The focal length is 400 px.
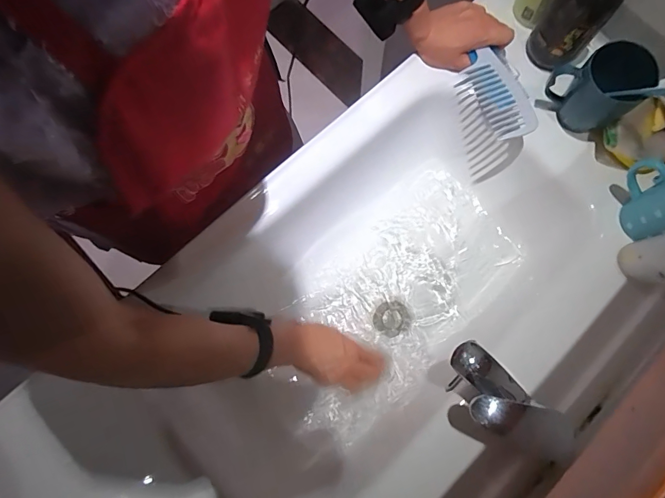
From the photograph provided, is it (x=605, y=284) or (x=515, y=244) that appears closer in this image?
(x=605, y=284)

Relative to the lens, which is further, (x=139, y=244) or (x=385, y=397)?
(x=385, y=397)

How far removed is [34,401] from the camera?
50.0 centimetres

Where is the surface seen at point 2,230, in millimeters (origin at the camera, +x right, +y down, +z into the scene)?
(-180, -10, 232)

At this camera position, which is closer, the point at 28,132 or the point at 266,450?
the point at 28,132

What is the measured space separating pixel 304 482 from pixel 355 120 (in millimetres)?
558

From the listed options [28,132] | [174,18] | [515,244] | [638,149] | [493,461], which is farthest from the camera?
[515,244]

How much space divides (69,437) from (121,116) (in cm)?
44.5

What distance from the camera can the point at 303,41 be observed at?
148.1 centimetres

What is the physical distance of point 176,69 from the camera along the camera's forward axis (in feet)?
0.80

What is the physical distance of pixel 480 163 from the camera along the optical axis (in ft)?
2.09

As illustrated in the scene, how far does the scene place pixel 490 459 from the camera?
46.7cm

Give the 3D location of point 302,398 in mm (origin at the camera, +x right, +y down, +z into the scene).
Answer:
(-49, 250, 675)

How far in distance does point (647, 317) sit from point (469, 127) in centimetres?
35.8

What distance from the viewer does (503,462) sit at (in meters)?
0.46

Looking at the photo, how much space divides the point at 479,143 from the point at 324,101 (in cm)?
96.0

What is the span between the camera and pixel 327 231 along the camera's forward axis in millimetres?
666

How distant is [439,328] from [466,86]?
14.87 inches

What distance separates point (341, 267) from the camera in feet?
2.19

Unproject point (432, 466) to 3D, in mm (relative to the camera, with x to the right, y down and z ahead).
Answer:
(128, 276, 502)

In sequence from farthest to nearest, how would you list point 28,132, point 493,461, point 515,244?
point 515,244
point 493,461
point 28,132

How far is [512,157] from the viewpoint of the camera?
0.60 meters

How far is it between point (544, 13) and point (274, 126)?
41.7 cm
